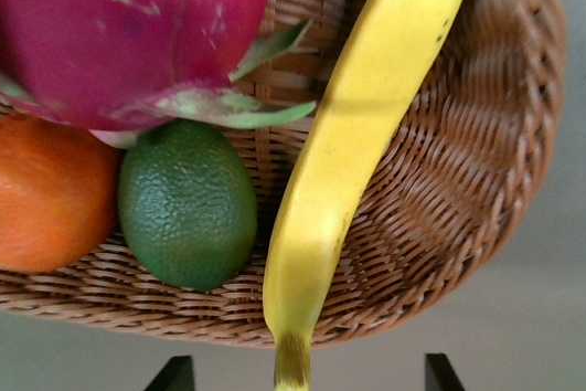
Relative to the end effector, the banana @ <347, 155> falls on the right.
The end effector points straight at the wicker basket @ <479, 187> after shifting 7.6 cm to the right and 6.6 cm up.
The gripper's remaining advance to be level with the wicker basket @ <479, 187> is 3.8 cm.
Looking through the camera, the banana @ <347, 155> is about 18.5 cm away.
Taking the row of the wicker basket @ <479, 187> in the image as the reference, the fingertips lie below it.
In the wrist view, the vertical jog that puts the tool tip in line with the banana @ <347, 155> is 8.1 cm up.
